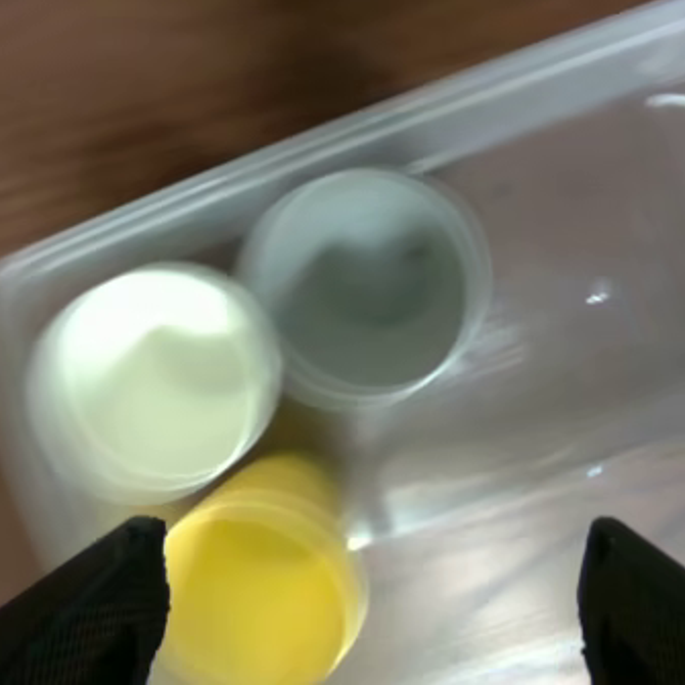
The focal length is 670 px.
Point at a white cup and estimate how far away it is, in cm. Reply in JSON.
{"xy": [364, 258], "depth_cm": 22.9}
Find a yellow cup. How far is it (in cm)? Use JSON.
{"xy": [264, 573], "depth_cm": 23.1}
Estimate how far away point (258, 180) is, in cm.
21.5
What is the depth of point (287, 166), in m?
0.212
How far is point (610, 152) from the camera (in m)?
0.295
